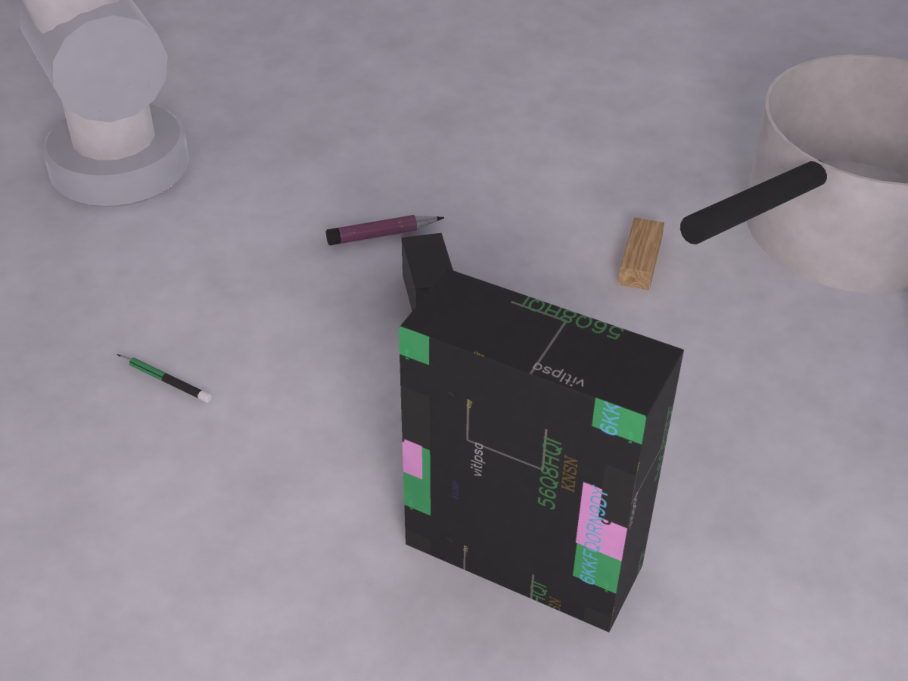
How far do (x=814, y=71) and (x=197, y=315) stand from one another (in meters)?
0.590

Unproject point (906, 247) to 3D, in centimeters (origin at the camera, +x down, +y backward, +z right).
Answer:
(-7.6, -99.2, 37.2)

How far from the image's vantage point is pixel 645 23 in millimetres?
1361

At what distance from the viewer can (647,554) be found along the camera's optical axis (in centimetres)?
82.8

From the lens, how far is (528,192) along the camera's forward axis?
1.128 m

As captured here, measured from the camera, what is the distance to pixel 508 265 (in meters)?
1.050

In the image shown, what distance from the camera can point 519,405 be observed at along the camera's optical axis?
0.684m

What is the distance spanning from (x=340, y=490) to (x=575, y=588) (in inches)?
7.61

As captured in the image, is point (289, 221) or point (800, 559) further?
point (289, 221)

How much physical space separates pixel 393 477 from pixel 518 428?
0.203 metres

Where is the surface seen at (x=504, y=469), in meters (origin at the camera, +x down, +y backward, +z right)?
(0.078, -0.727, 0.030)

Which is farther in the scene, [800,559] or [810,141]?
[810,141]

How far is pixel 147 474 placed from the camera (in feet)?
2.875

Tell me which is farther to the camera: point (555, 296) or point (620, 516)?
point (555, 296)

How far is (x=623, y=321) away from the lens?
3.278ft

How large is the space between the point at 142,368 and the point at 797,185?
53.2 centimetres

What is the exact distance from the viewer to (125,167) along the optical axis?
3.584ft
